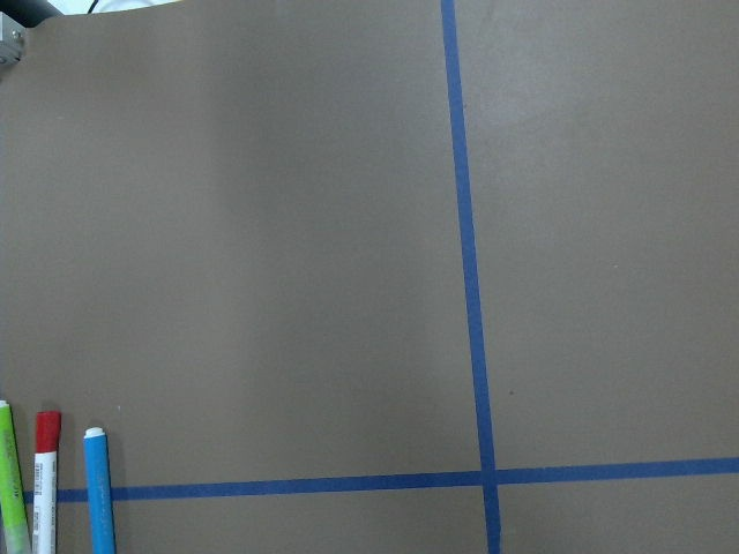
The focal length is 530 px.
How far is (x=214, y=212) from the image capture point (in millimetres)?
427

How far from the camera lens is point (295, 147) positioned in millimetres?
423

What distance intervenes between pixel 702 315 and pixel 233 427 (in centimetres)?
34.6

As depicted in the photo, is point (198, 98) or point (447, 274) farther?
point (198, 98)

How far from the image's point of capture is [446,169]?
0.403 metres

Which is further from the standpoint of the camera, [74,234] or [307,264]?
[74,234]

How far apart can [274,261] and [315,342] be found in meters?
0.071

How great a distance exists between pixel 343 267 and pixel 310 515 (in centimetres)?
18.5

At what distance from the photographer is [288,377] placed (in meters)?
0.404

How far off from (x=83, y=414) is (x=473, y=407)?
0.308 metres

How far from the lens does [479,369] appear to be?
15.10 inches

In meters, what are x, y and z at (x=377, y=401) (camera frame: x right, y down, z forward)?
(0.005, 0.093, 0.392)

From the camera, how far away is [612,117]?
0.388m

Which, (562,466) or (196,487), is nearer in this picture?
(562,466)

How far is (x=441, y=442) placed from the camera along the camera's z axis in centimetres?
38.2

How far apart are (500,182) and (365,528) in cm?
27.0

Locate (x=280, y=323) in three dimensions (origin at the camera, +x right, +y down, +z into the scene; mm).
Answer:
(-69, 37, 409)

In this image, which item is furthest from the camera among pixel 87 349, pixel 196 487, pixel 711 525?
pixel 87 349

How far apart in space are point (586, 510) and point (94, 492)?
0.360 metres

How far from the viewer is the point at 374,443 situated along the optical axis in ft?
1.275

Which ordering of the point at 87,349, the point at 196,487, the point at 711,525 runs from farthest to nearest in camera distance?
the point at 87,349 → the point at 196,487 → the point at 711,525

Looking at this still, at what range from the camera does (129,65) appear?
453 mm

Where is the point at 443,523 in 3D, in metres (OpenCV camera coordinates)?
(0.052, 0.175, 0.376)
